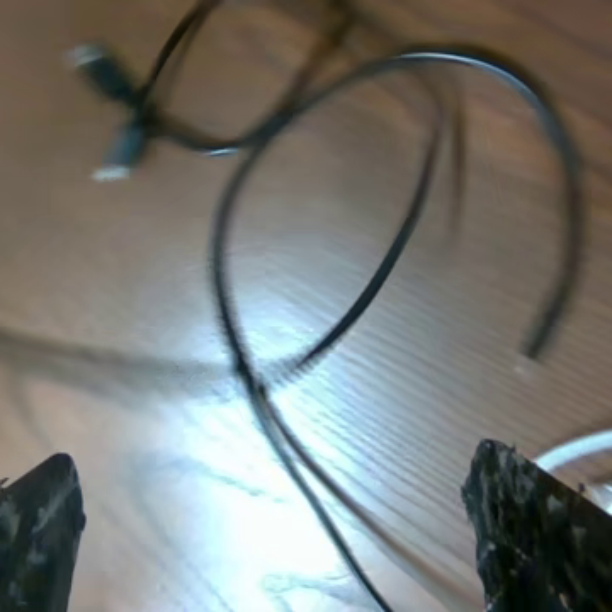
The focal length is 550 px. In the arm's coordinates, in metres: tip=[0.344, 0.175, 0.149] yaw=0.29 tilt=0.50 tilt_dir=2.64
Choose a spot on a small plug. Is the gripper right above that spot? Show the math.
Small plug: pixel (92, 62)
Where the gripper would land: (392, 356)
Gap right in the picture ≈ -0.152 m
Gap up in the picture ≈ 0.142 m
Picture right, in the arm's axes = (cos(yaw), sin(yaw)) = (cos(0.29), sin(0.29)) = (0.958, 0.286)
Picture up, in the arm's axes = (-sin(yaw), cos(yaw)) = (-0.286, 0.958)
Move = gap right × picture right + gap up × picture up = -0.152 × (0.958, 0.286) + 0.142 × (-0.286, 0.958) = (-0.186, 0.093) m
Target = tip + move = (0.344, 0.175) + (-0.186, 0.093) = (0.158, 0.268) m
Length of the move = √((-0.186)² + 0.093²) = 0.208 m
Lined up (within 0.02 m)? 0.208 ≥ 0.02, so no
